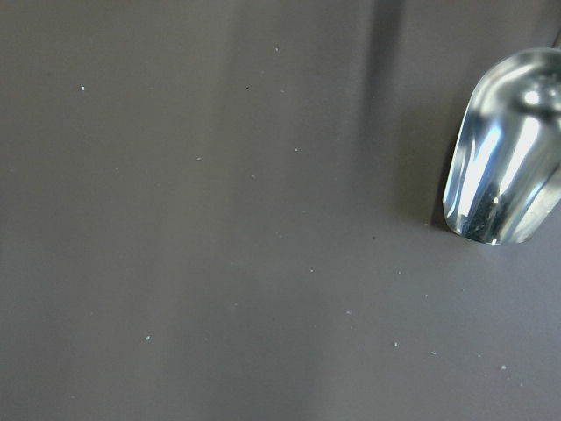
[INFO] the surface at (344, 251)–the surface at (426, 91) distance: 145 mm
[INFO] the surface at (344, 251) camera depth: 314 mm
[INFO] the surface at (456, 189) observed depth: 296 mm
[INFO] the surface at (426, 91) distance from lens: 327 mm
